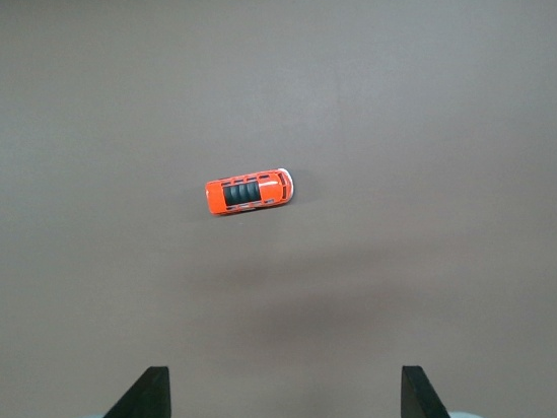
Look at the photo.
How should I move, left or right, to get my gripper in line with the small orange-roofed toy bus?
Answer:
left
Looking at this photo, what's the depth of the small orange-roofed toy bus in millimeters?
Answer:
554 mm
